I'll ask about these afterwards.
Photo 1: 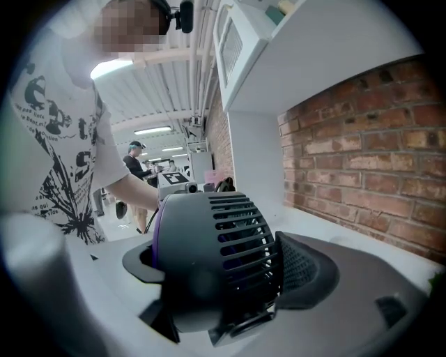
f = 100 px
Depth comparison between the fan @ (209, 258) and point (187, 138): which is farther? point (187, 138)
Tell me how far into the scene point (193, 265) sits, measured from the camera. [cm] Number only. 5.8
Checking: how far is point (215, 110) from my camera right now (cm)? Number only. 194.2
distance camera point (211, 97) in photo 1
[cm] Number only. 199.8
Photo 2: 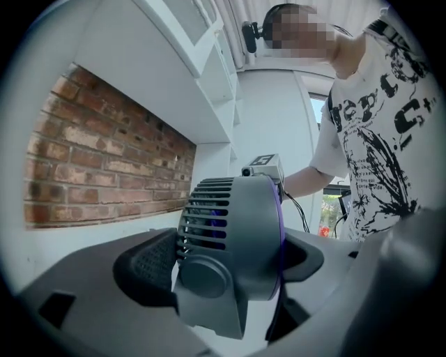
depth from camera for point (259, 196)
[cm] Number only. 8.7
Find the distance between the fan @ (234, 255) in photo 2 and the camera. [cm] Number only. 6.7
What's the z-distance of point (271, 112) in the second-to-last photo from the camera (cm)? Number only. 40.6
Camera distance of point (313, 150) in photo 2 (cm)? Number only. 87.4
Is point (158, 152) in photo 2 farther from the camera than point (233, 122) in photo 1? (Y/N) Y
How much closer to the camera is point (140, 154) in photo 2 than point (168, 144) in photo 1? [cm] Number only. 355.3
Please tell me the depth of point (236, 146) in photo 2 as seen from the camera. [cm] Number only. 93.3
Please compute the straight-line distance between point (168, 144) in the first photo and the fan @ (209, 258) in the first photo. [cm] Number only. 476.2
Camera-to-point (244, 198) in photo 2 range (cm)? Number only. 8.8
